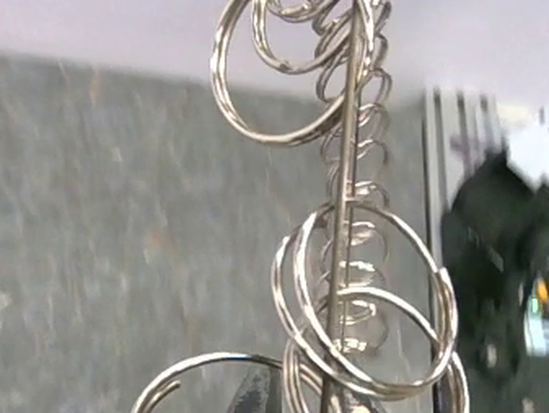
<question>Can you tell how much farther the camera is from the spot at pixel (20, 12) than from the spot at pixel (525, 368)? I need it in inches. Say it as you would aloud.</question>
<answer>eleven inches</answer>
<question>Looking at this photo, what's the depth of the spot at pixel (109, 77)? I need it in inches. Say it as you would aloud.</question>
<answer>thirty-four inches</answer>
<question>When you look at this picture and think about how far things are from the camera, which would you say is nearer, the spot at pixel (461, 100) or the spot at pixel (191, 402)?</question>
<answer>the spot at pixel (191, 402)</answer>
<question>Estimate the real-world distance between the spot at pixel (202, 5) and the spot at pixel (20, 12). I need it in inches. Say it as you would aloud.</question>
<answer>nine inches</answer>
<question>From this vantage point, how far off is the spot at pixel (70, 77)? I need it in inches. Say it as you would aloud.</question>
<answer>thirty-three inches</answer>
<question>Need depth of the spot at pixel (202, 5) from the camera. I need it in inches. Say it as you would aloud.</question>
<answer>thirty-three inches</answer>
